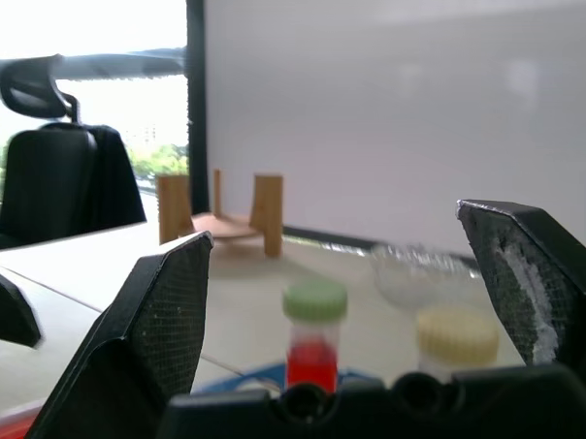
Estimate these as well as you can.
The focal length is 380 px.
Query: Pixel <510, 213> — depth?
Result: 3.0 in.
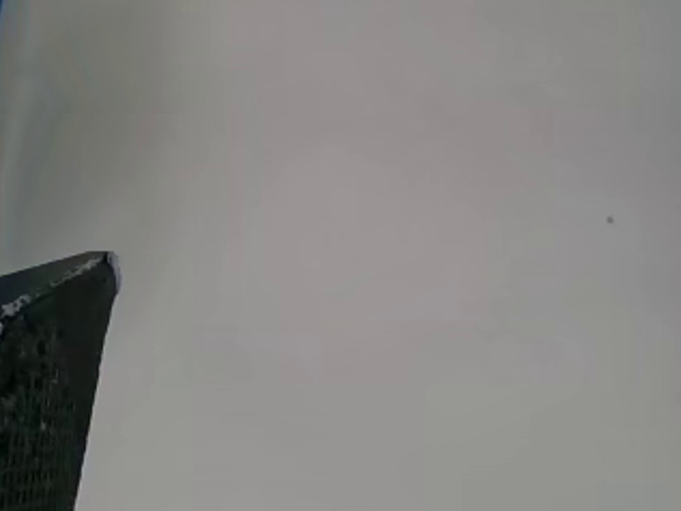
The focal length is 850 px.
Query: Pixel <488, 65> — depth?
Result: 9.9 in.
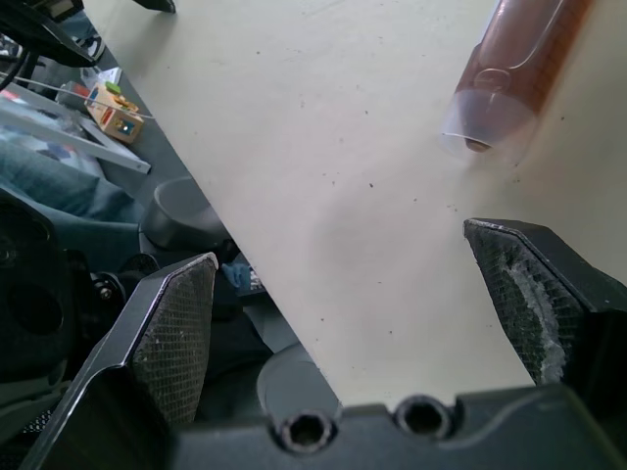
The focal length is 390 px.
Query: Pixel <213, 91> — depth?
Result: 8.4 in.
